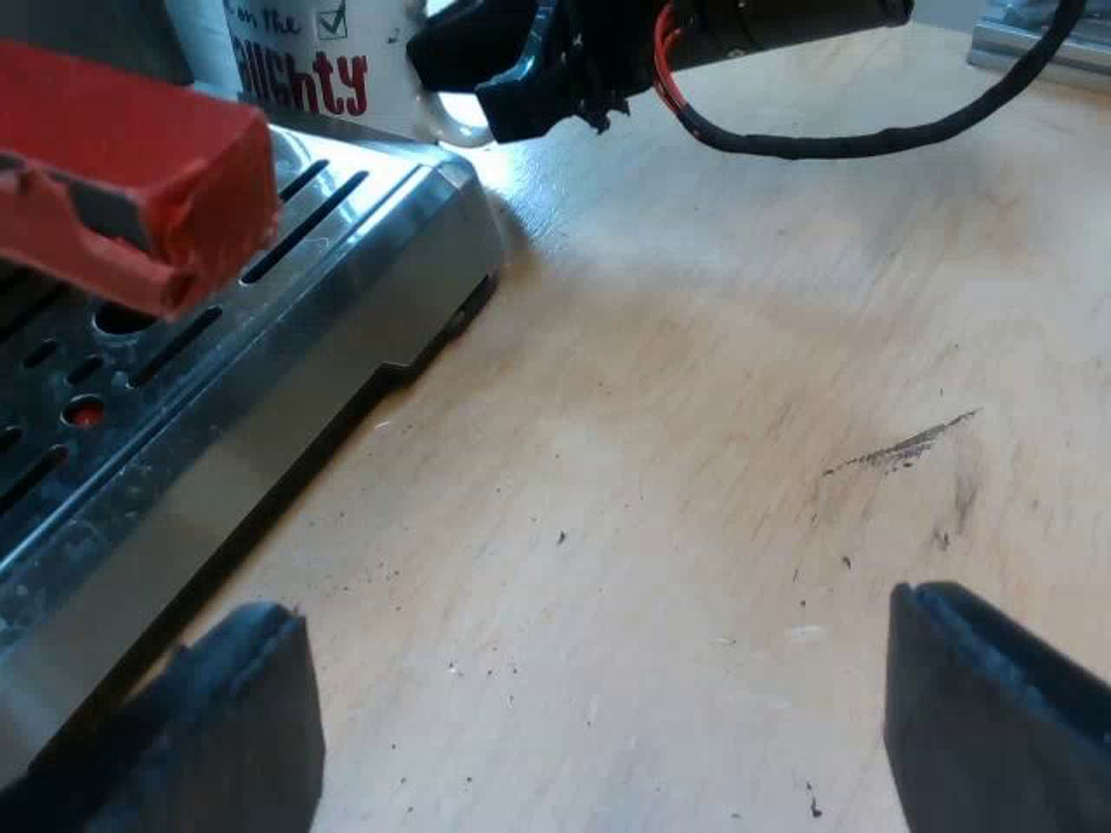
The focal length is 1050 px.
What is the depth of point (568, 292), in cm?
40.1
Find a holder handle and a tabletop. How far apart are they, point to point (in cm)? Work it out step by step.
Holder handle: at (141, 174), depth ≈ 10.5 cm
Tabletop: at (747, 400), depth ≈ 36.1 cm
Gap across the image ≈ 10.4 cm
Depth gap = 36.1 - 10.5 = 25.6 cm
Total distance = √(gap across the image² + depth gap²) = √(10.4² + 25.6²) = 27.6 cm
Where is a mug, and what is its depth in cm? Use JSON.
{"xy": [322, 72], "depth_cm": 40.5}
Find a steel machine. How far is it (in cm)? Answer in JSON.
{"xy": [349, 280], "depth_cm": 31.8}
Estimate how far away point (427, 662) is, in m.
0.288
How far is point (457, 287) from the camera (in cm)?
36.6
